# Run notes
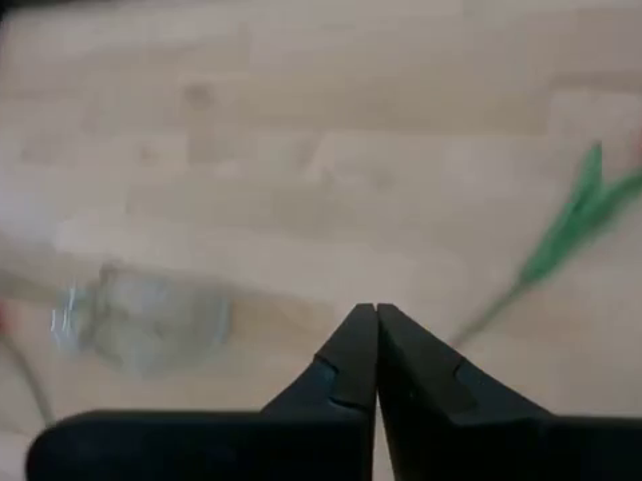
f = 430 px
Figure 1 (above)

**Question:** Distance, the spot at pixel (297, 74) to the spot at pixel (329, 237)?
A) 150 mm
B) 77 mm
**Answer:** A

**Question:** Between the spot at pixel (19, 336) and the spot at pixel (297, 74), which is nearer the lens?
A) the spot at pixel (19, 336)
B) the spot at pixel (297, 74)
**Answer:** B

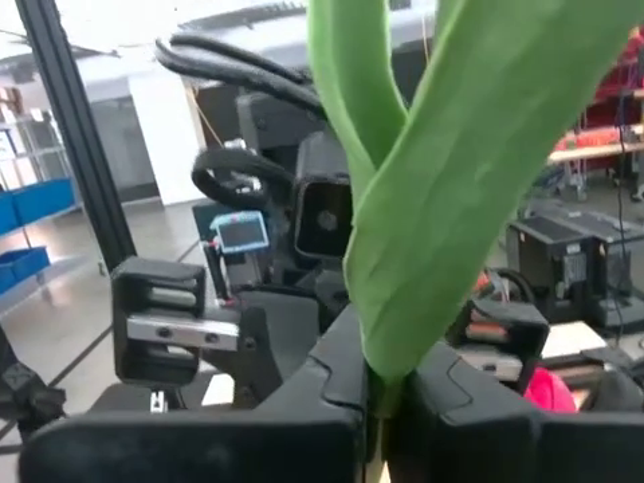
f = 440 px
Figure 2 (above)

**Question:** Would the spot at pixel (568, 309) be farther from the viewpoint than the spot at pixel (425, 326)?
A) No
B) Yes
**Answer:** B

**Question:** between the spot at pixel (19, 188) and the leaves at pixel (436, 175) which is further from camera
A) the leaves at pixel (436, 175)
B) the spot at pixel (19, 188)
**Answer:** B

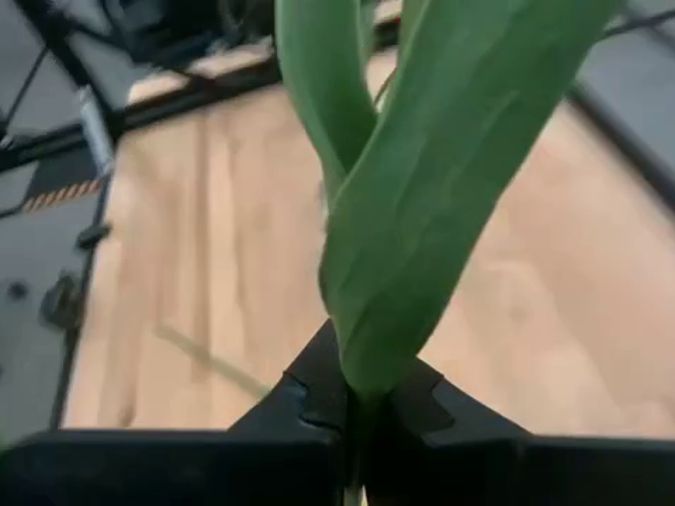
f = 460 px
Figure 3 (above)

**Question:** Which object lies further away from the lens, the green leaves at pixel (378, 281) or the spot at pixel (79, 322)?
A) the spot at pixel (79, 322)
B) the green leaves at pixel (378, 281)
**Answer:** A

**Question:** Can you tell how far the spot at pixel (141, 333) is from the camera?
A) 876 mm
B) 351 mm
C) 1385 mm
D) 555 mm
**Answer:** D

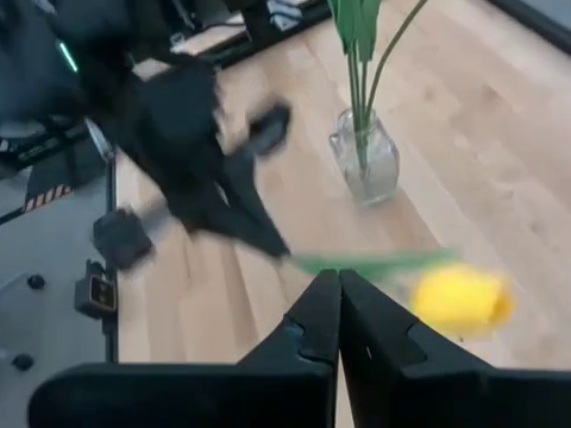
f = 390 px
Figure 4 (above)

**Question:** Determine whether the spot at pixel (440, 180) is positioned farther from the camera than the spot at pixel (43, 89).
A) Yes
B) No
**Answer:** A

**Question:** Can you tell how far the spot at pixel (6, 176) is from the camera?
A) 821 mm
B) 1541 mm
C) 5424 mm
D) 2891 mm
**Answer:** A

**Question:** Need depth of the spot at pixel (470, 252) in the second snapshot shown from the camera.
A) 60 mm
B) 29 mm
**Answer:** A

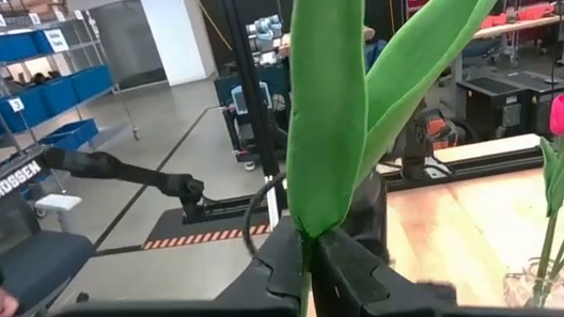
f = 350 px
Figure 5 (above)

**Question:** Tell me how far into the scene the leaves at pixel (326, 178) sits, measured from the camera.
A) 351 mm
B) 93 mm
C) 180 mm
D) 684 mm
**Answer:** B

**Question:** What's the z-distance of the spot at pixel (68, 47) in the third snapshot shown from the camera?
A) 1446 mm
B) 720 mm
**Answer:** B

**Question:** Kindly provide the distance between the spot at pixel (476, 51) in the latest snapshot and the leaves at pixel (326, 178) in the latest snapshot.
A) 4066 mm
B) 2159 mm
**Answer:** A

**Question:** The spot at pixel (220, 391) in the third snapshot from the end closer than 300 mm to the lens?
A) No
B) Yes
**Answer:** A

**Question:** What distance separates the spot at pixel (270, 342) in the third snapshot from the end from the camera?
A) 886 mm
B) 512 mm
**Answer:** B

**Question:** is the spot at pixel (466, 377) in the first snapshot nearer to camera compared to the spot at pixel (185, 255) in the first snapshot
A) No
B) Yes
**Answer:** B

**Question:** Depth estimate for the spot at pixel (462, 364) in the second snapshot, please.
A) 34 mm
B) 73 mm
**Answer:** B

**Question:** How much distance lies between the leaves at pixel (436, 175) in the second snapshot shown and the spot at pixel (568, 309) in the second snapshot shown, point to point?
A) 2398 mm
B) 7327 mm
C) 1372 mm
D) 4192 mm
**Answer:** A

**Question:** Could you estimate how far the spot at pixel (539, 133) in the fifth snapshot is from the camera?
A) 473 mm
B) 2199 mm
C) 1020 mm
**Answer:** B

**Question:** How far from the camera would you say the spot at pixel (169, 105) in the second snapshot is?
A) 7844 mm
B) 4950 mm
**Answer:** B

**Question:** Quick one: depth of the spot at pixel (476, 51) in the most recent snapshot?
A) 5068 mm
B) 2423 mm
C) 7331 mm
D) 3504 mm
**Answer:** D

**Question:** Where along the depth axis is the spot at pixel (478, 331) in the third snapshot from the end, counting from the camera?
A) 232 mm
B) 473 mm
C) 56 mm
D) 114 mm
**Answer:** B

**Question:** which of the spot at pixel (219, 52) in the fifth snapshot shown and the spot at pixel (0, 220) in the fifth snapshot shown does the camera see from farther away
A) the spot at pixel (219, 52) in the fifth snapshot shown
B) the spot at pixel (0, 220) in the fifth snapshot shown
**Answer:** A

